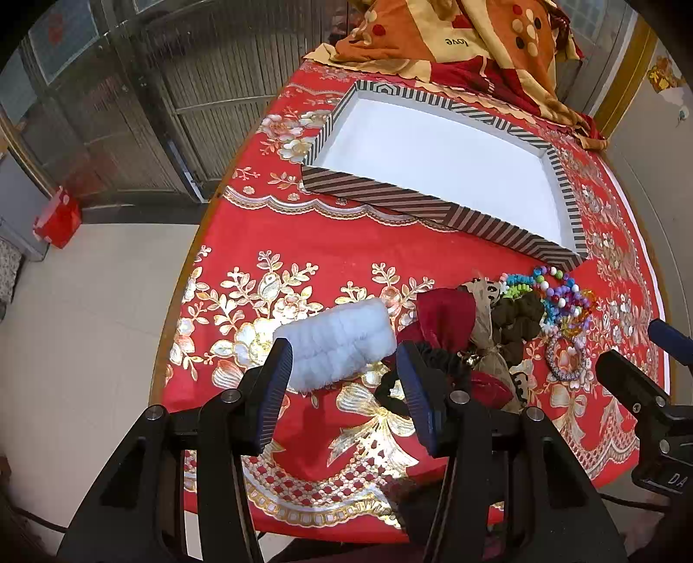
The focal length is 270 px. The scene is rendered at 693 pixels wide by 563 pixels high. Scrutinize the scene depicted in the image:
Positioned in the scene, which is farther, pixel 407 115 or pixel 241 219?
pixel 407 115

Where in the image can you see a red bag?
(56, 216)

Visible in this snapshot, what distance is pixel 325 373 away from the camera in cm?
16.9

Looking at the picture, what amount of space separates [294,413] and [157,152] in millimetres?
1260

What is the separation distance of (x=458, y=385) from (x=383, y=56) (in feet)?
1.93

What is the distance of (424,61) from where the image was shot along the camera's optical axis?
1.258ft

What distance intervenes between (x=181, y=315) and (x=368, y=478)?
0.665 feet

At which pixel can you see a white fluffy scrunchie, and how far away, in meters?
[338, 342], 0.170 meters

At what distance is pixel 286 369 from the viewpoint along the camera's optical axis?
0.11 metres

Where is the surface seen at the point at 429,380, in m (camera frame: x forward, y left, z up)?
(0.087, -0.031, -0.035)

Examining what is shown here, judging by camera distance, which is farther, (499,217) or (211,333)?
(499,217)

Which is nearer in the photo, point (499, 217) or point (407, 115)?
point (499, 217)

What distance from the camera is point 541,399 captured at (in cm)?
18.3

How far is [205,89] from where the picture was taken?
68.6 cm

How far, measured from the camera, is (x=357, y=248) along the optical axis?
9.43 inches

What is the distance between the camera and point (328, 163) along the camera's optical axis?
0.921 feet

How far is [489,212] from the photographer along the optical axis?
10.22 inches

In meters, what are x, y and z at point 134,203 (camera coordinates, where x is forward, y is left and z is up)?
(1.254, 1.317, 0.505)

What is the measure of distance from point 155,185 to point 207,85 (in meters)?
0.71
